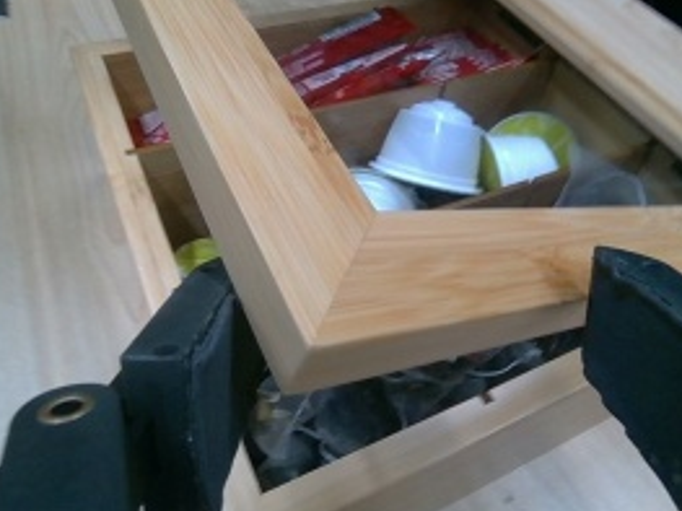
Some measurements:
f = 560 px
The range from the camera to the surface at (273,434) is 6.5 in.
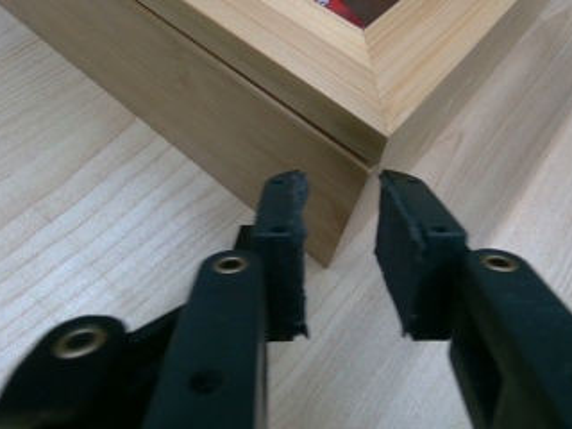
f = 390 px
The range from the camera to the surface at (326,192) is 4.4 in.
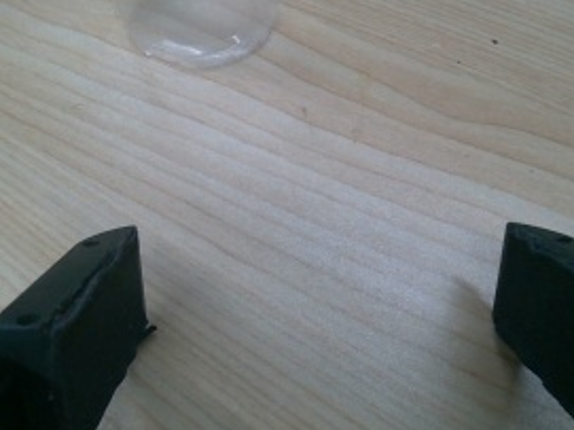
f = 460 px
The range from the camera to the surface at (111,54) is 5.6 in.
